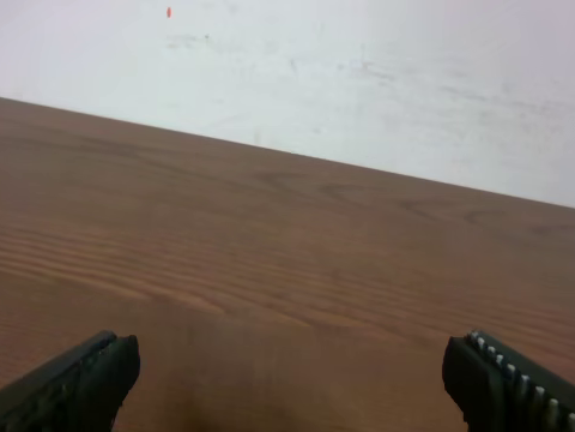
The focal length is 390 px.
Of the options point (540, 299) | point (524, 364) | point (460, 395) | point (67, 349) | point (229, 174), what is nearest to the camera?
point (524, 364)

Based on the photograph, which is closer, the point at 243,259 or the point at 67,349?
the point at 67,349

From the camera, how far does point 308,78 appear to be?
55.5 centimetres

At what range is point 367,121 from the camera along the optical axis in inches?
23.02

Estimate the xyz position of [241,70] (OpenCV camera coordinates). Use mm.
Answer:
(-65, -207, 555)

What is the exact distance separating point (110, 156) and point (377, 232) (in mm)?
354

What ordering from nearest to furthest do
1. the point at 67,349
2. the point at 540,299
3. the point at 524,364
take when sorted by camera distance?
the point at 524,364 < the point at 67,349 < the point at 540,299

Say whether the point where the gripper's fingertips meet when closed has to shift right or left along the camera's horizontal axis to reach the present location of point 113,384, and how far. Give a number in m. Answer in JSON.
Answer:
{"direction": "left", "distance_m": 0.039}

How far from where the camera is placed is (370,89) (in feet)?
1.832

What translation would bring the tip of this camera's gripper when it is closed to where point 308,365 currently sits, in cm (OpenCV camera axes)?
(1.5, 7.8, 19.6)

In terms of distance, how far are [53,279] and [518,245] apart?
0.523 metres

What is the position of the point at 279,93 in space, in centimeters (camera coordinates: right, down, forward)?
(-1.1, -17.9, 56.9)

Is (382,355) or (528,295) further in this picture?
(528,295)

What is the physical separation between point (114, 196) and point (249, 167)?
18.8 centimetres

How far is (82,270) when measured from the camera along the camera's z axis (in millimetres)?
331

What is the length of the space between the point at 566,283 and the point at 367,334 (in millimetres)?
284

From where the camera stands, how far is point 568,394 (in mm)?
60

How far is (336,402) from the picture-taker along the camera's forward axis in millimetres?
269

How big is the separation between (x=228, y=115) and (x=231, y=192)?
0.164 meters

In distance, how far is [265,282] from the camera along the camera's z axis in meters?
0.359

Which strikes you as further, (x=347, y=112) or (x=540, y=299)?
(x=347, y=112)

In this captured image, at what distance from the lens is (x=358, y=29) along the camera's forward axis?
1.698ft

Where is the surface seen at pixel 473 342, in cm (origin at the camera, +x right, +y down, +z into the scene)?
(4.2, 2.9, 8.7)

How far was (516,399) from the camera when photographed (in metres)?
0.070

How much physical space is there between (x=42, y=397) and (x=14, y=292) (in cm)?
29.5

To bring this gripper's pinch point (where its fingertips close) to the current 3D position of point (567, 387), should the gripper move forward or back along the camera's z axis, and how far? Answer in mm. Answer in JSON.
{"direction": "back", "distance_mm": 33}

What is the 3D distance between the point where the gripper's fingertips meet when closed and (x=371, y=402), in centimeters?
21.3
